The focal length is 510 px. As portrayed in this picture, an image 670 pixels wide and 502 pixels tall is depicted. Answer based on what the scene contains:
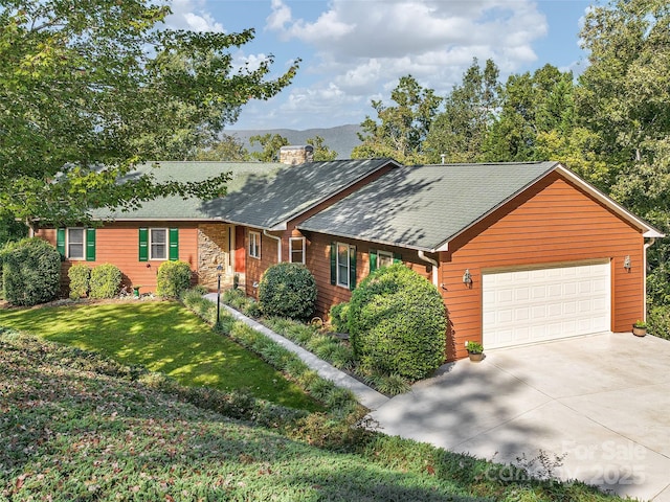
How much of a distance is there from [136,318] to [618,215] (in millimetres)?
14528

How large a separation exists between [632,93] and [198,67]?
13203mm

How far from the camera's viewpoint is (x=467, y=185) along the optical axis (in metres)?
13.5

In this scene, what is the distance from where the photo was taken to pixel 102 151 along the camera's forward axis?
33.3 ft

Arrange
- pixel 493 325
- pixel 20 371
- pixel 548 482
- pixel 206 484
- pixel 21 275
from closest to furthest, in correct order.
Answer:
pixel 206 484
pixel 548 482
pixel 20 371
pixel 493 325
pixel 21 275

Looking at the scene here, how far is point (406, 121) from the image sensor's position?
4234cm

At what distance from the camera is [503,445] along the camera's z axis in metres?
7.64

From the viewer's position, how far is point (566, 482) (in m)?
6.03

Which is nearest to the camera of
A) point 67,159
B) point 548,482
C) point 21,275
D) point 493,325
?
point 548,482

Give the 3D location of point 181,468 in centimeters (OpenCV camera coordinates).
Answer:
(-132, 187, 441)

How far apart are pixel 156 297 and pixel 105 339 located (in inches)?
232

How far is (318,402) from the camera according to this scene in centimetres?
963

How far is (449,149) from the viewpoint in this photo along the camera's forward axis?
41.8 meters

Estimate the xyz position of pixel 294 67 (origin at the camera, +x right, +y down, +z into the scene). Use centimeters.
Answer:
(-85, -388, 1079)

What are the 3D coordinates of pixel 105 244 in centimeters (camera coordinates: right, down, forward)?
(-902, -27, 2005)

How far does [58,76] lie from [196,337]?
8.04 m

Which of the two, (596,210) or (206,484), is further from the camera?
(596,210)

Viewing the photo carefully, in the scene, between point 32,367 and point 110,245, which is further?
point 110,245

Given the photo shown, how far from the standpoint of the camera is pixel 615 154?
18.5m

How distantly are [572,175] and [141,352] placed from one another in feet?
37.7

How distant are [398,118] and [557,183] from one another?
1203 inches

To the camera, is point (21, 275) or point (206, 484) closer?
point (206, 484)

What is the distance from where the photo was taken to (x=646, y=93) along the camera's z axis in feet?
50.5
